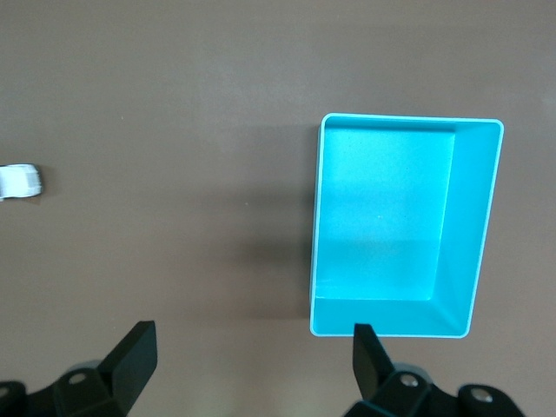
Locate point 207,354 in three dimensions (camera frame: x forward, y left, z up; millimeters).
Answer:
(612, 133, -265)

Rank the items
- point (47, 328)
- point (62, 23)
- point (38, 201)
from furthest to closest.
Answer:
1. point (47, 328)
2. point (38, 201)
3. point (62, 23)

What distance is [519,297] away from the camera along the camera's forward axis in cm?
59.6

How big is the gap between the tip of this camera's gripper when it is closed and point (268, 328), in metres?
0.465

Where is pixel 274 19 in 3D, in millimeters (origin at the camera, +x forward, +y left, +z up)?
(498, 8, 284)

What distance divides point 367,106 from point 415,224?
0.212m

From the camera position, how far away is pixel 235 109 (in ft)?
1.718

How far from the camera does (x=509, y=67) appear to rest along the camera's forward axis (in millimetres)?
516

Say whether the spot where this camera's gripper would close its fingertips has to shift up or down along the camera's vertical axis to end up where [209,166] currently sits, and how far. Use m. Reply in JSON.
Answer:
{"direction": "up", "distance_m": 0.130}

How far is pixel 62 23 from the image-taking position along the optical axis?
0.495 m

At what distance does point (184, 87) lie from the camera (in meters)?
0.516

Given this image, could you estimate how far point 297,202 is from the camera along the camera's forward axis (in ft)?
1.824

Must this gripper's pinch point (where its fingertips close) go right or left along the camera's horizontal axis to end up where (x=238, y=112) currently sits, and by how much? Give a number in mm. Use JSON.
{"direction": "left", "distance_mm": 54}

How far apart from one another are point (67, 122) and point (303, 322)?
0.514 metres

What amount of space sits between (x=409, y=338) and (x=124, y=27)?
699 millimetres

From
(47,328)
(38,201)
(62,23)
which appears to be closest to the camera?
(62,23)

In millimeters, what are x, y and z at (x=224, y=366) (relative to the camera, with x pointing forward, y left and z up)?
(617, 102, -288)

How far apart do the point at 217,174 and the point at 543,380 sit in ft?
2.347

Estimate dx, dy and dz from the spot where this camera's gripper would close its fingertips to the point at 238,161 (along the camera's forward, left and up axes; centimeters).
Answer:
(37.7, 5.6, 13.8)

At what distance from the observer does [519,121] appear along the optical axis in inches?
20.98

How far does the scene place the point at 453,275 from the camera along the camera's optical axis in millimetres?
531

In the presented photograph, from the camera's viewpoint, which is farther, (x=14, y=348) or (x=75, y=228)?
(x=14, y=348)

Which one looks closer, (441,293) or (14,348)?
(441,293)

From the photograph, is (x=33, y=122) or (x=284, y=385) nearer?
(x=33, y=122)

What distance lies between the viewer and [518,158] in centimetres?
54.5

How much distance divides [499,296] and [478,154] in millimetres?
283

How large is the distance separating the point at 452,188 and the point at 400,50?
231 mm
